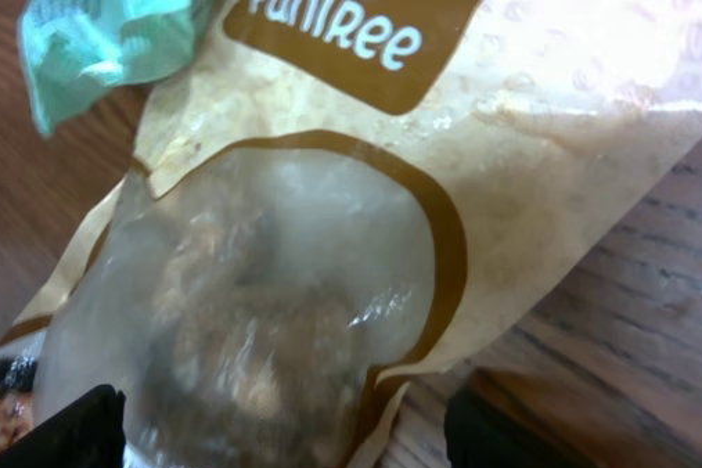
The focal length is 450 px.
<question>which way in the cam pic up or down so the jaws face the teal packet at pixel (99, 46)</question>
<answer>up</answer>
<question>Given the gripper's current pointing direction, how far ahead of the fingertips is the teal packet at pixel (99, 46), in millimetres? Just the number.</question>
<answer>48</answer>
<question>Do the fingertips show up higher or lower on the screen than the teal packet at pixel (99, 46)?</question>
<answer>lower</answer>
